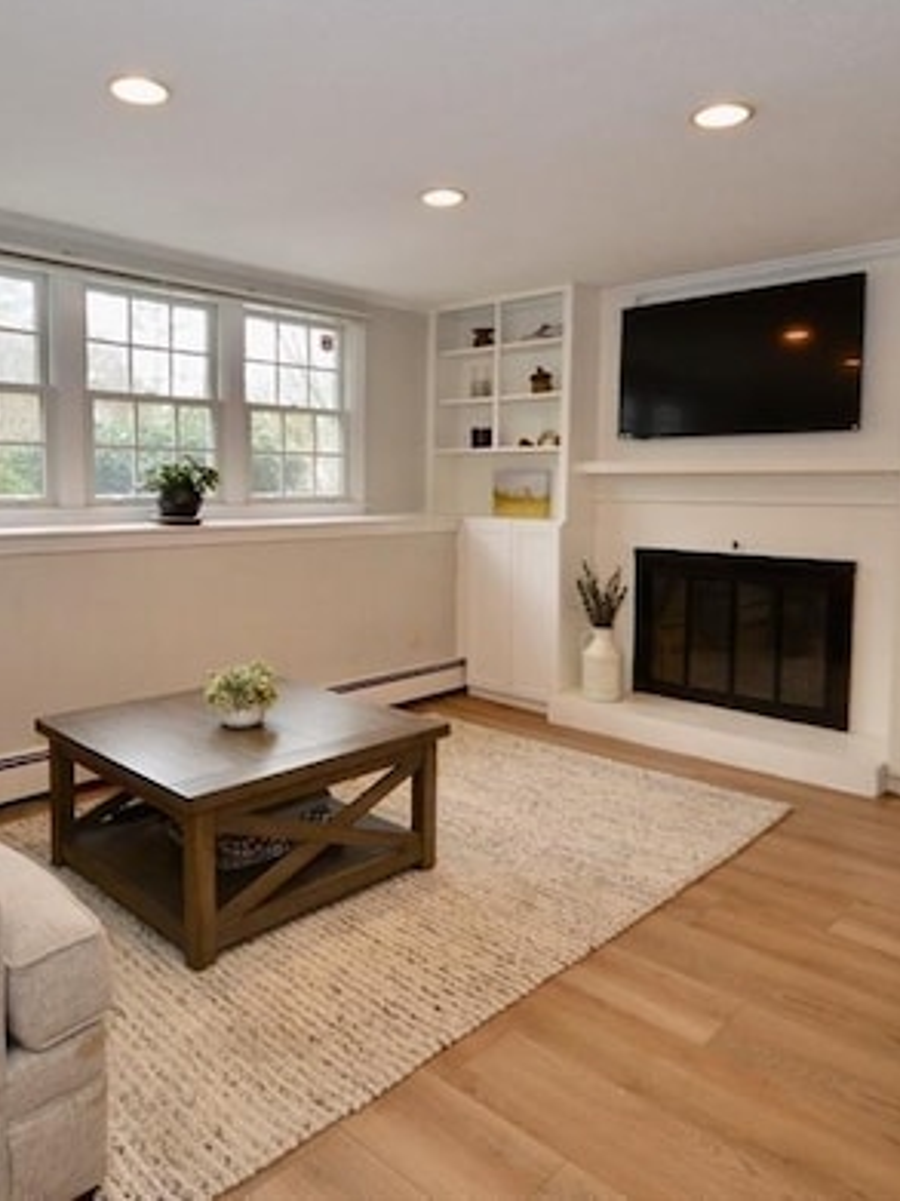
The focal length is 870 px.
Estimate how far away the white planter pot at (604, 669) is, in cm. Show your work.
Edge pixels: (602, 627), (602, 702)
Actual size ≈ 38.0 cm
Size in pixels = 702 - 627 = 75 px
Distance = focal length · actual size / size in pixels = 870 · 38.0 / 75 = 440.8 cm
